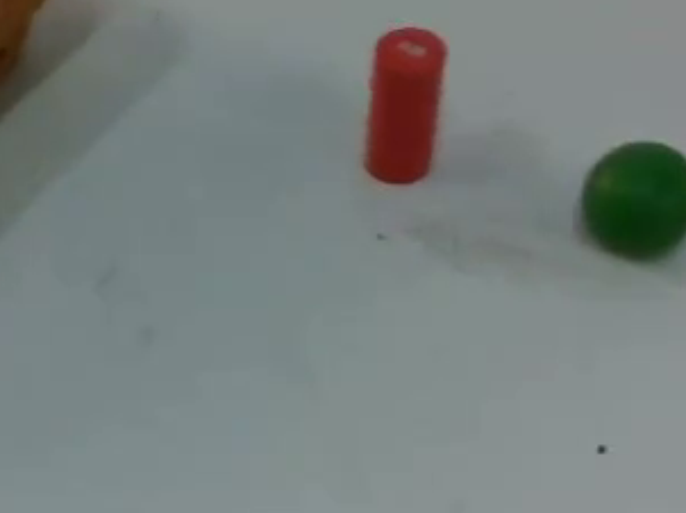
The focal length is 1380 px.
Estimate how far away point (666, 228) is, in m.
0.53
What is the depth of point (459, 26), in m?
0.66
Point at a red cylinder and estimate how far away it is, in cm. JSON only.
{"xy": [410, 60], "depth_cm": 54.4}
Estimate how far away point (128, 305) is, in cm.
54.6
